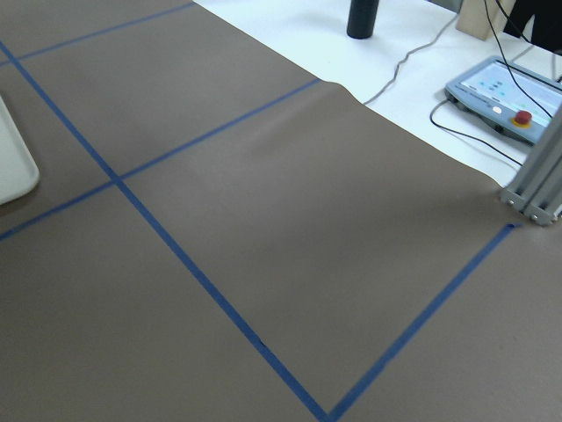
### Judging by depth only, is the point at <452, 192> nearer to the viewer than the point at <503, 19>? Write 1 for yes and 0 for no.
1

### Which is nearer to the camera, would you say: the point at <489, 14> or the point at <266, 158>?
the point at <266, 158>

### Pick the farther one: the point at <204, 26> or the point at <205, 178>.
the point at <204, 26>

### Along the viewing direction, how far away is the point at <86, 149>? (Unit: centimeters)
around 59.5 cm

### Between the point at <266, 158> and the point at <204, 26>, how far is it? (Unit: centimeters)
around 42.8 cm

